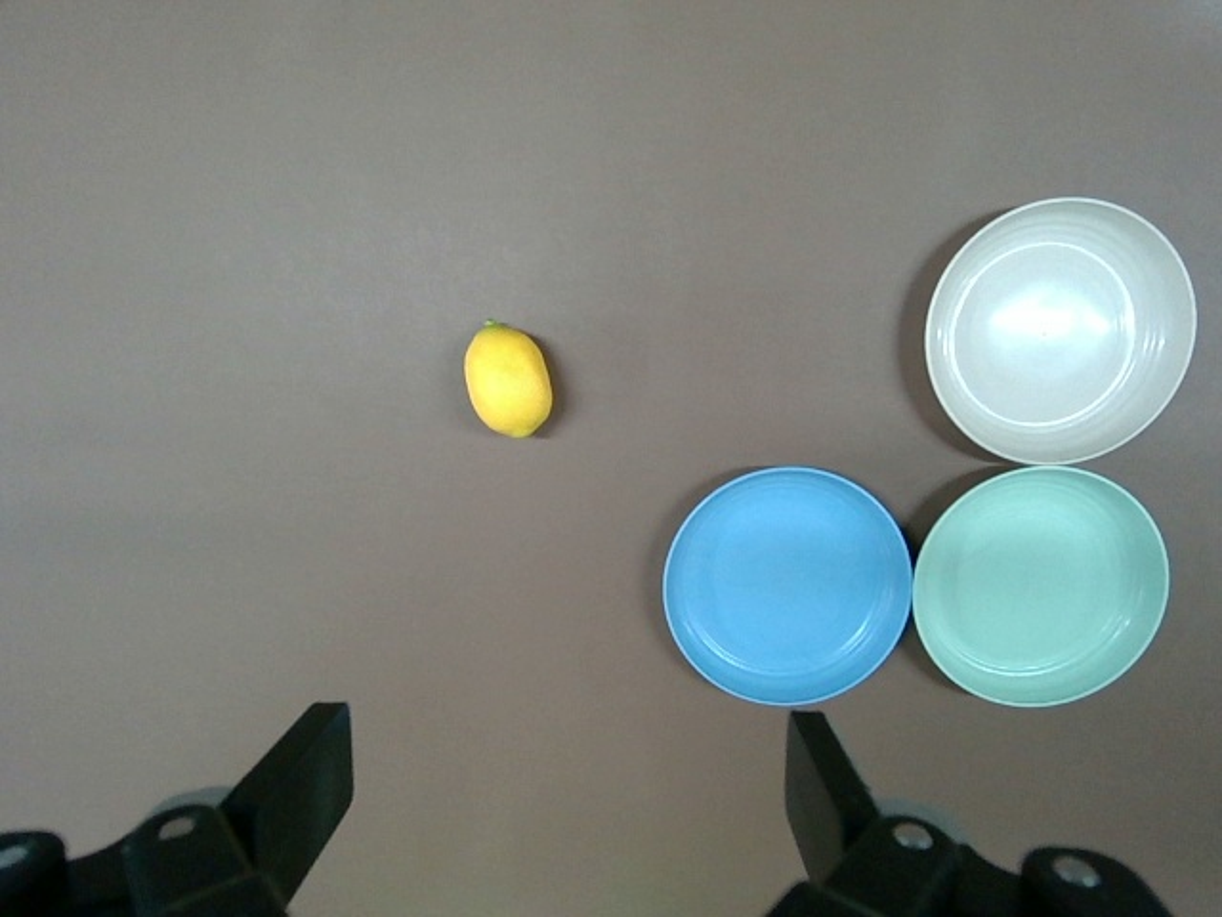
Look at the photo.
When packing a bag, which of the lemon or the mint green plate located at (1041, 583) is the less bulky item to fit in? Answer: the lemon
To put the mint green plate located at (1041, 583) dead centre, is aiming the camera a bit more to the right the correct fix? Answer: yes
